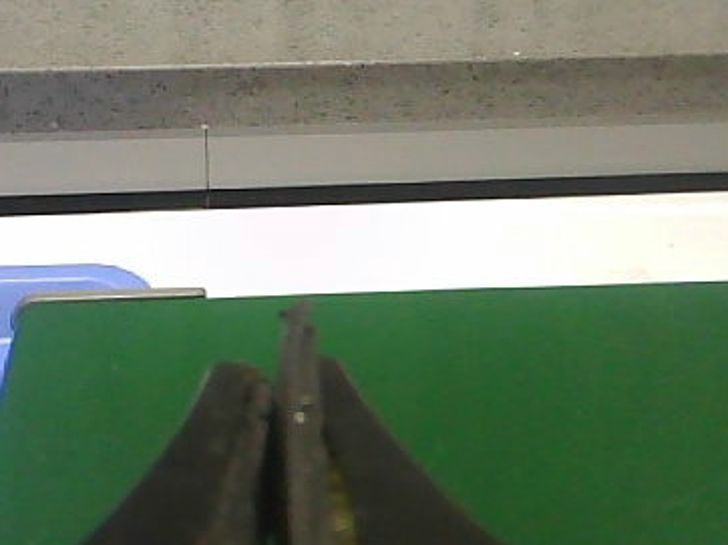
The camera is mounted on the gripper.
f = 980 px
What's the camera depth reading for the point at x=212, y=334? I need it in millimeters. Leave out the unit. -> 391
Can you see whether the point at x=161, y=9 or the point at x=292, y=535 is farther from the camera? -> point at x=161, y=9
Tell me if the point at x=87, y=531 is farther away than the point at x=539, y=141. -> No
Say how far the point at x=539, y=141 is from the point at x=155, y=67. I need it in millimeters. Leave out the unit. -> 226
